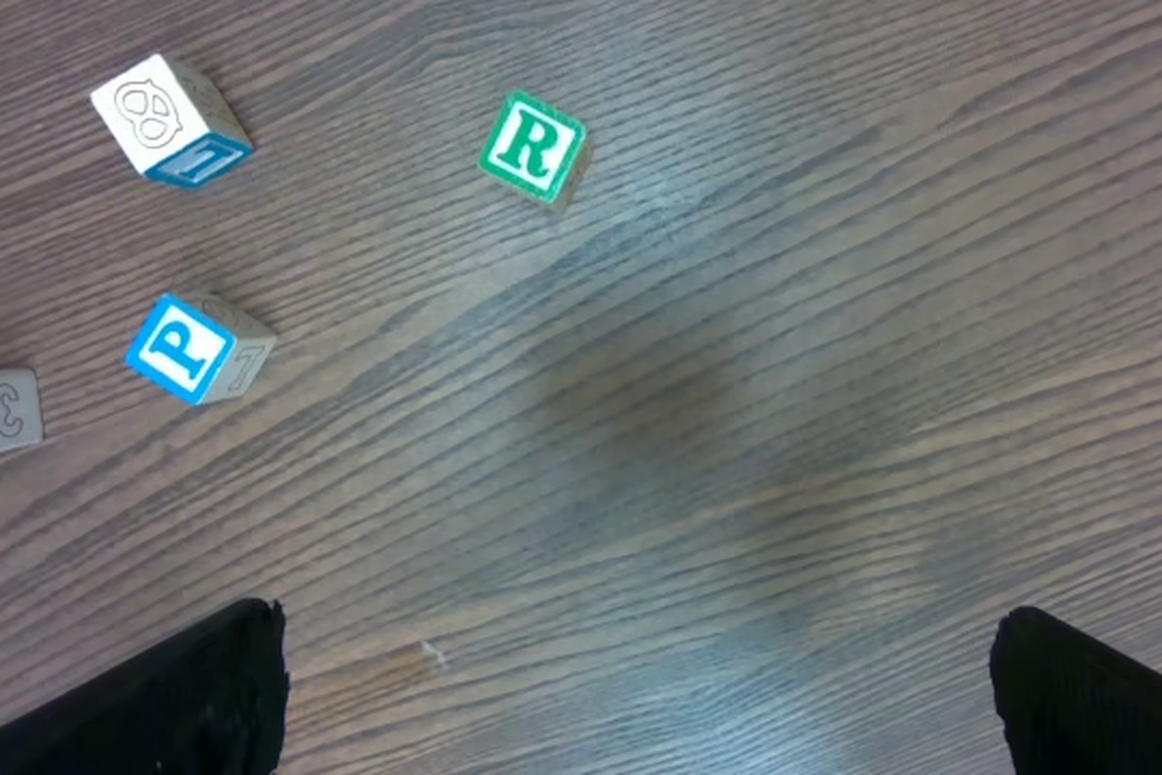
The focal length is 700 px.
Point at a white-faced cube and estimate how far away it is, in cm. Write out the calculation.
Pixel: (171, 119)
Endpoints: (125, 154), (219, 93)
Apparent span = √((219 - 125)² + (154 - 93)²) = 112 px
Real span ≈ 3.9 cm
Depth = focal length · real span / apparent span = 700 · 3.9 / 112 = 24.4 cm
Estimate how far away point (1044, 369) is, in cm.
28.2
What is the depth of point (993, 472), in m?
0.286
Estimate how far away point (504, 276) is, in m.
0.273
